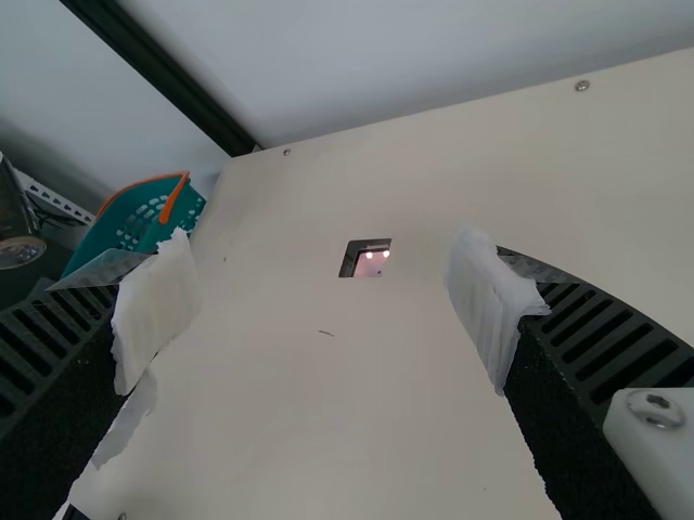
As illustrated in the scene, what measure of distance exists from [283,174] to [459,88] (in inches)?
11.68

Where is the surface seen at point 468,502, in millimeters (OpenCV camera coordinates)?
(94, 189, 327)

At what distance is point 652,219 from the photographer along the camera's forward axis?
1.154 ft

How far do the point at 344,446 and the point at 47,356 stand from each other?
377mm

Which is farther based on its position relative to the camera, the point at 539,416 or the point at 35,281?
the point at 35,281

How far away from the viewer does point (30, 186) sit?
1.061 m

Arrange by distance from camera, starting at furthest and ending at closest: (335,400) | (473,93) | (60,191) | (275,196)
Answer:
1. (60,191)
2. (275,196)
3. (473,93)
4. (335,400)

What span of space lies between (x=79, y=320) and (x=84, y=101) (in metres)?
0.991

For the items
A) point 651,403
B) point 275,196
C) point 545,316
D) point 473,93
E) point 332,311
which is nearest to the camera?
point 651,403

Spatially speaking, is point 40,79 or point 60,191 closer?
point 40,79

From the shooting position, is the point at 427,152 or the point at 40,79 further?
the point at 40,79

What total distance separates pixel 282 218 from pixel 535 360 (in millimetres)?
583

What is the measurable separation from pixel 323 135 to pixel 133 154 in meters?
0.572

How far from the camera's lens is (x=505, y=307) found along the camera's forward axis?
0.259 ft

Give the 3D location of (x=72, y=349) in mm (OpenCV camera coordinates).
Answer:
(-47, 15, 72)

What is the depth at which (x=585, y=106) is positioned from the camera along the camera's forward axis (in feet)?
1.446

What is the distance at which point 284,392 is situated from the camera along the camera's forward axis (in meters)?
0.478

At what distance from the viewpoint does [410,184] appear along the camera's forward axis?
1.722 feet

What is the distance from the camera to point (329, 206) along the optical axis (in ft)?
1.936

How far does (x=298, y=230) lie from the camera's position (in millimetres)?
603

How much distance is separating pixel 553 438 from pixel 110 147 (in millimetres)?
1161

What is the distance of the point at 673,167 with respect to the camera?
362mm

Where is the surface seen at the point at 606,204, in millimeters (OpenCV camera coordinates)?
(232, -50, 379)
